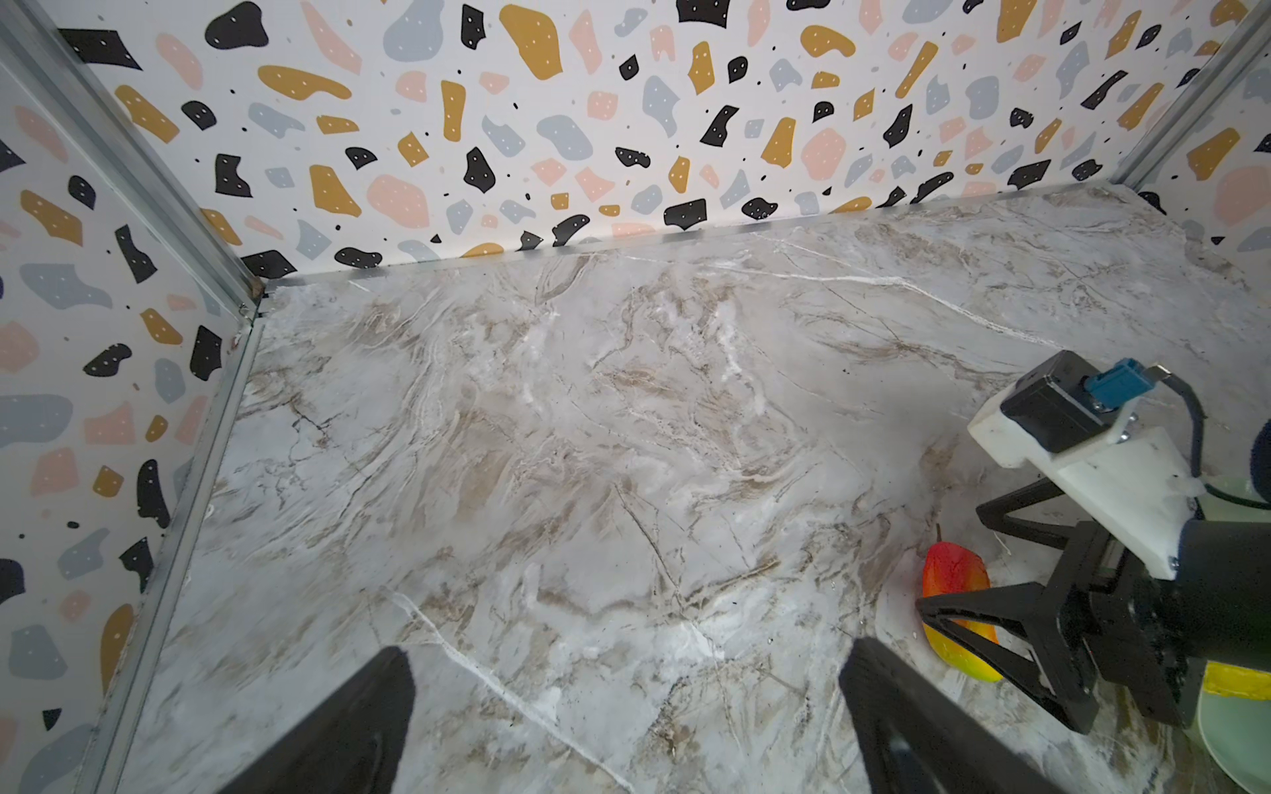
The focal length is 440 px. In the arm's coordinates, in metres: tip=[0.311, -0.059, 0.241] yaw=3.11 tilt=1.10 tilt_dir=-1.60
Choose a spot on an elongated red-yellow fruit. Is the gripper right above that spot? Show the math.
Elongated red-yellow fruit: at (955, 572)
Where the gripper would land: (620, 736)
Gap right in the picture ≈ 0.224 m
Gap up in the picture ≈ 0.083 m
Picture right, in the arm's axes = (cos(yaw), sin(yaw)) = (cos(3.11), sin(3.11)) = (-1.000, 0.032)
Picture up, in the arm's axes = (-sin(yaw), cos(yaw)) = (-0.032, -1.000)
Move = gap right * picture right + gap up * picture up = 0.224 * (-1.000, 0.032) + 0.083 * (-0.032, -1.000) = (-0.227, -0.076) m
New position = tip + move = (0.311, -0.059) + (-0.227, -0.076) = (0.084, -0.135) m
Length of the move = sqrt((-0.227)^2 + (-0.076)^2) = 0.239 m
Lined up (within 0.02 m)? 0.239 >= 0.02, so no
